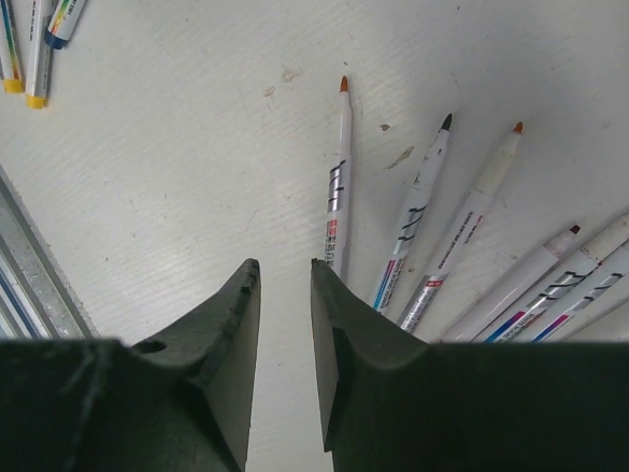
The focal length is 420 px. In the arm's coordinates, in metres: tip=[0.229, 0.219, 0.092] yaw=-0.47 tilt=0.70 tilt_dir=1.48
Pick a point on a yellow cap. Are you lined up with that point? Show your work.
Yellow cap: at (12, 86)
Where the gripper would land if lowered vertically: (329, 220)
Gap right in the image: about -0.192 m
Gap up in the image: about 0.069 m
Image right, in the arm's axes = (cos(yaw), sin(yaw)) = (cos(-0.47), sin(-0.47)) = (0.892, -0.453)
Image up, in the arm's axes = (-sin(yaw), cos(yaw)) = (0.453, 0.892)
Move = gap right * image right + gap up * image up = -0.192 * (0.892, -0.453) + 0.069 * (0.453, 0.892) = (-0.140, 0.149) m
New position = tip + move = (0.229, 0.219) + (-0.140, 0.149) = (0.089, 0.368) m
Distance to move = sqrt((-0.140)^2 + 0.149^2) = 0.204 m
Lined up (within 0.02 m)? 0.204 >= 0.02, so no
